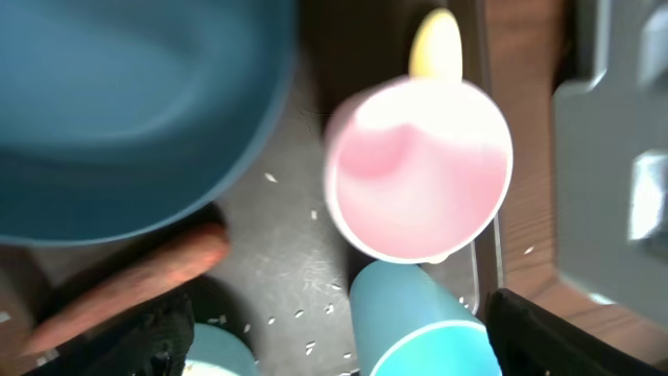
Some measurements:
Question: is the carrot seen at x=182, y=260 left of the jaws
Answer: yes

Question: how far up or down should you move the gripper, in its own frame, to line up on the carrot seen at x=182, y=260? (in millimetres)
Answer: It's 46 mm down.

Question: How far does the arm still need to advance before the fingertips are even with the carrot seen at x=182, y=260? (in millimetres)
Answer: 79 mm ahead.

